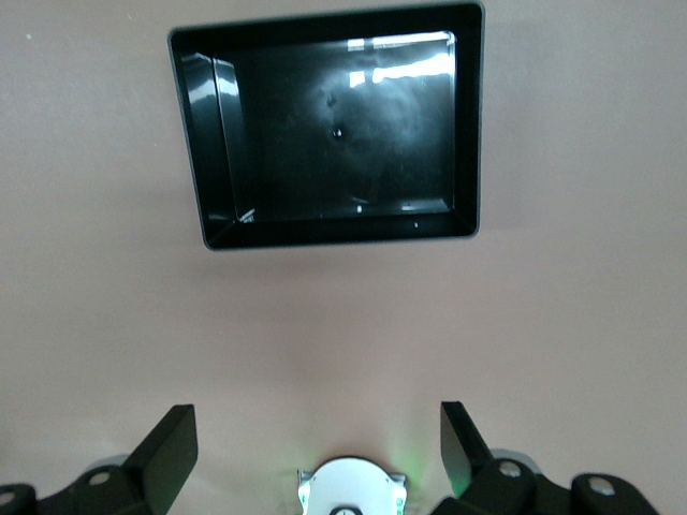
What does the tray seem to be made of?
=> Shiny, hard plastic.
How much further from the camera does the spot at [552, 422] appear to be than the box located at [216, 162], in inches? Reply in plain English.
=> 5.1 in.
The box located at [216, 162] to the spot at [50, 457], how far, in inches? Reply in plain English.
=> approx 26.2 in
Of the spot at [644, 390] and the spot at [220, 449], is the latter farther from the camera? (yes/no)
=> yes
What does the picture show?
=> A shiny black rectangular tray sits on a plain pale surface, with two dark gripper fingers and a white rounded part with a greenish glow at the bottom edge.
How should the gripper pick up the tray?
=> Pinch it by the rim.
